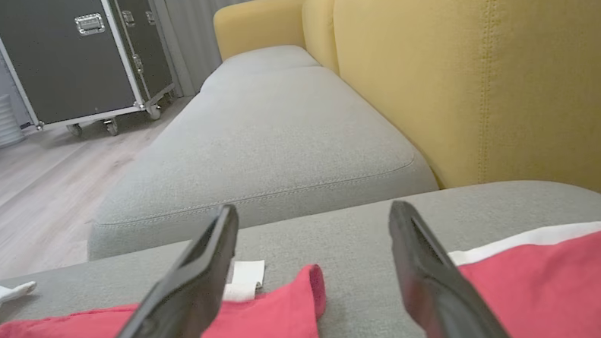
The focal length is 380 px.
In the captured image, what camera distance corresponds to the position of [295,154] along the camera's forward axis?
0.613 metres

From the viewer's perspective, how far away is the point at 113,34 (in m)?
2.317

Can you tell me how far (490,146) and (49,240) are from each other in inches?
54.62

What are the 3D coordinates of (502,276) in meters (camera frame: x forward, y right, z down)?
(0.207, 0.115, 0.061)

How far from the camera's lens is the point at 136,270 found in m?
0.348

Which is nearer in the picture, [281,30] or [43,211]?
[43,211]

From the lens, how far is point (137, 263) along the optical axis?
14.42 inches

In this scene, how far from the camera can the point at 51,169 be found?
2067 millimetres

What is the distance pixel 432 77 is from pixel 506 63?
13.6 cm

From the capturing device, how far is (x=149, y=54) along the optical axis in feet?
9.231

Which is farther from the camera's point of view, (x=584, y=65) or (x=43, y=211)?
(x=43, y=211)

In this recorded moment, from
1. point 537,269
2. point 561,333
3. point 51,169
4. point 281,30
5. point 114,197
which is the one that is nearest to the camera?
point 561,333

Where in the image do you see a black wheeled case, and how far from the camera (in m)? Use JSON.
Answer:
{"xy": [57, 11], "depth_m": 2.240}

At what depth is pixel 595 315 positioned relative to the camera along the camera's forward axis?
172 millimetres

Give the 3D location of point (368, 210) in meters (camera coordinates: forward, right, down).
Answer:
(0.406, 0.074, 0.045)

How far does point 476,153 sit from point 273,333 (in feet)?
1.372

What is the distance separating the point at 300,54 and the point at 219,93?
3.076ft

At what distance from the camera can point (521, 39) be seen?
445mm
